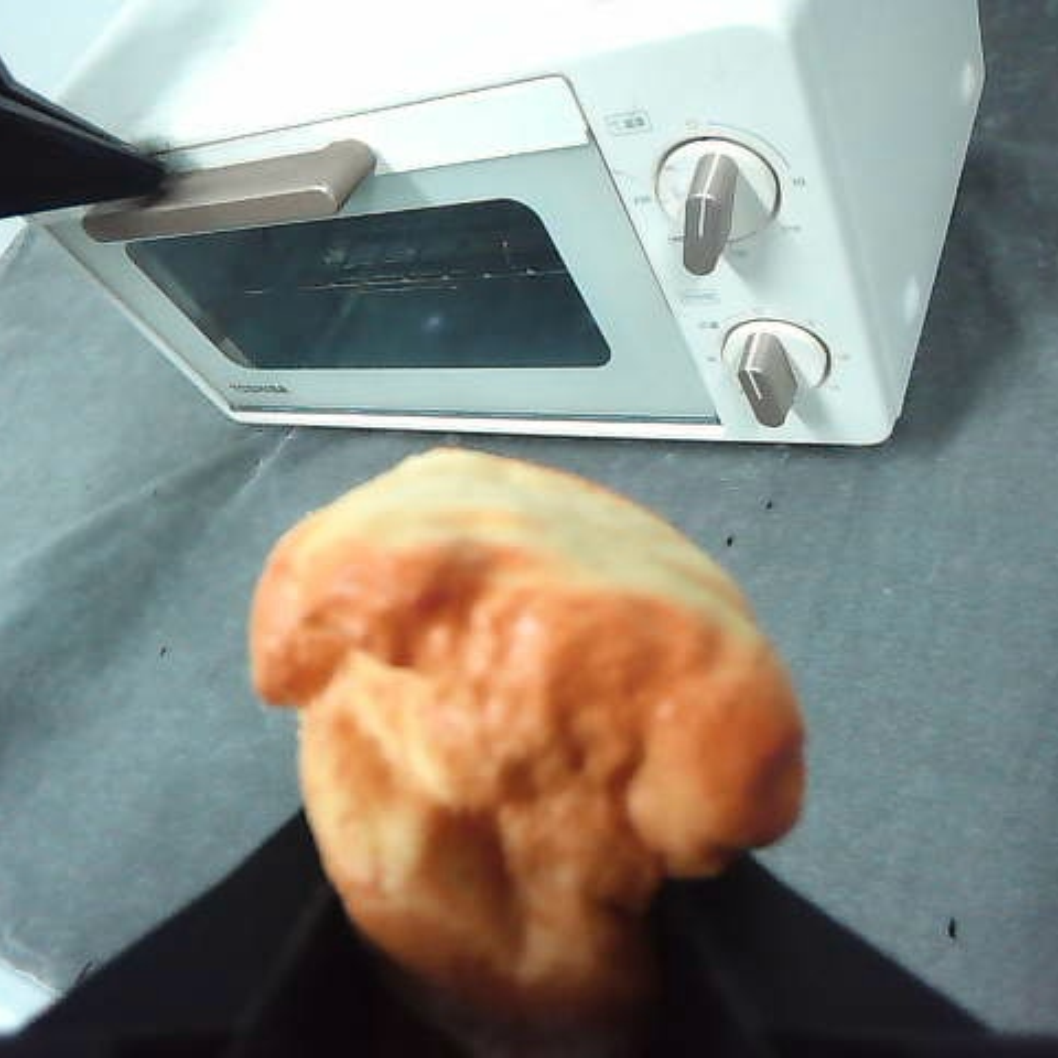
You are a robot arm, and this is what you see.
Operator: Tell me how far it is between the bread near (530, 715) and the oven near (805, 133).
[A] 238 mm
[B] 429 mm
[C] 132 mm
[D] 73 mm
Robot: A
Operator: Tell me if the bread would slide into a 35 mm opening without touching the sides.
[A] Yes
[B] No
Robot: B
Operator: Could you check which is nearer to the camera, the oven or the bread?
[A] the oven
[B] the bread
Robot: B
